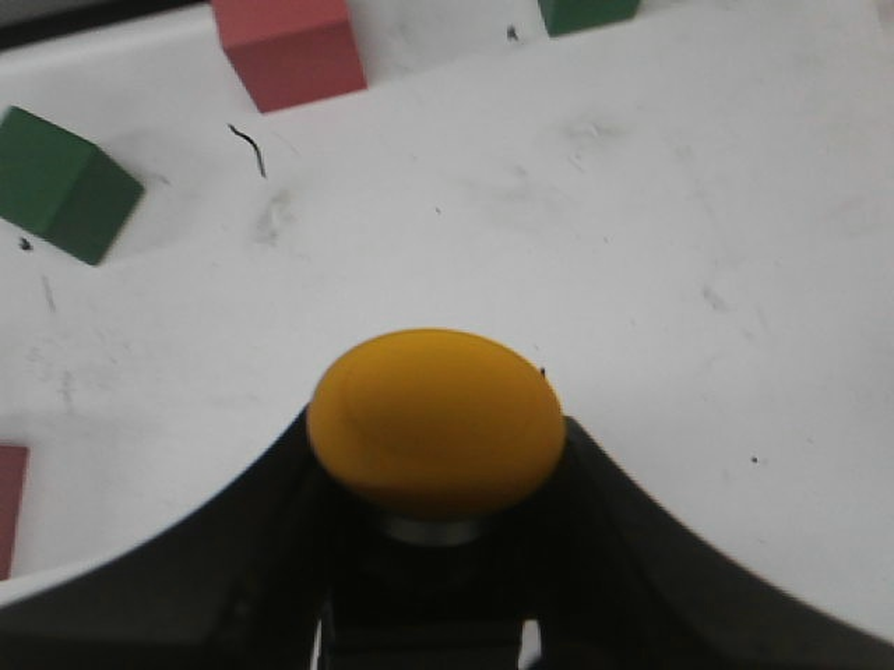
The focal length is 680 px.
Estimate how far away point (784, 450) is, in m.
0.325
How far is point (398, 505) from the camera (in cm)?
9.2
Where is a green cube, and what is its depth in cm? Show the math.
Position in the image: (66, 191)
Endpoints: (31, 231), (81, 138)
Apparent size = sqrt((81 - 31)^2 + (231 - 138)^2) = 106 px
Real size: about 4.7 cm
Depth = focal length * real size / apparent size = 680 * 4.7 / 106 = 30.2 cm
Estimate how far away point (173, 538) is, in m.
0.076
